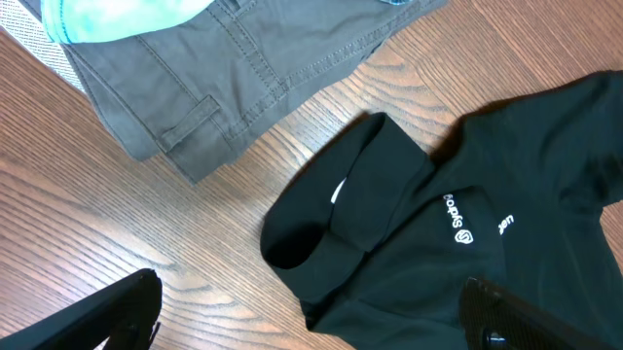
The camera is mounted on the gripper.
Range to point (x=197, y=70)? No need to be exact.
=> ~21 centimeters
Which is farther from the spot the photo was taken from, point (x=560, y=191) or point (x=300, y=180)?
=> Point (x=560, y=191)
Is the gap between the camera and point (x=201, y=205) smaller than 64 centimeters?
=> Yes
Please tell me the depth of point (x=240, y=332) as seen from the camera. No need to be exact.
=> ~32 centimeters
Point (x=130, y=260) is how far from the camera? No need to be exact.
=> ~29 centimeters
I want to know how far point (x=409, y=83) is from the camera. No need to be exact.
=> ~31 centimeters
